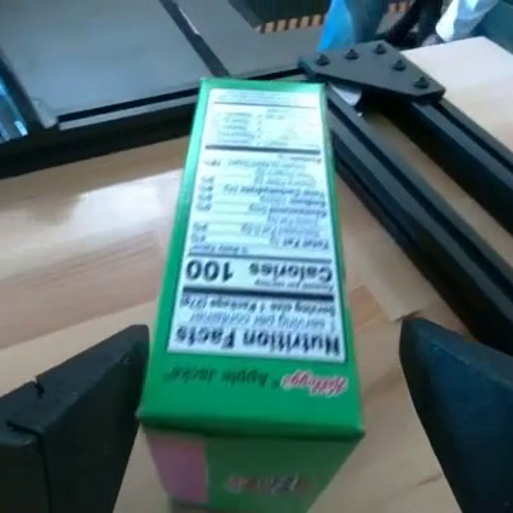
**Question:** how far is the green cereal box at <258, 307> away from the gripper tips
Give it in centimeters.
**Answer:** Approximately 1.5 cm.

